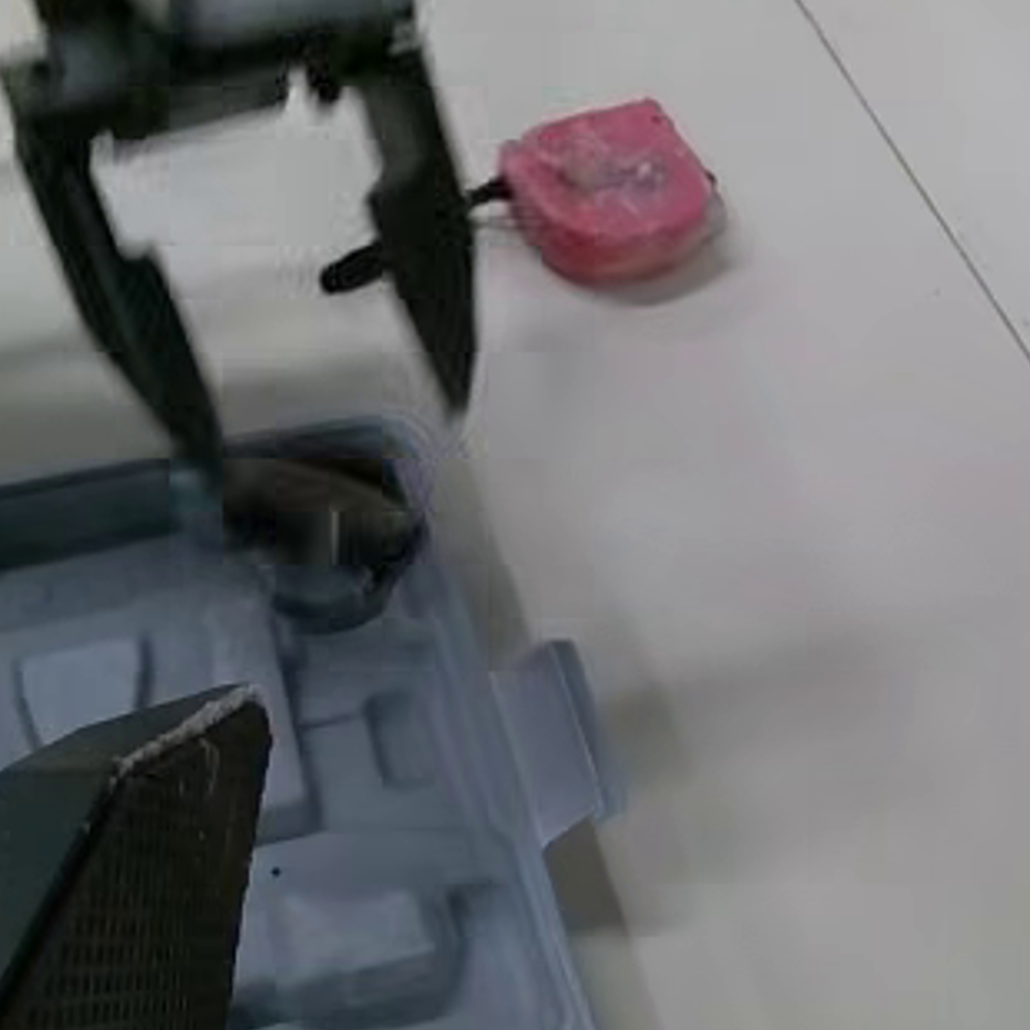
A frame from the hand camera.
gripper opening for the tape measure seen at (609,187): 6 centimeters
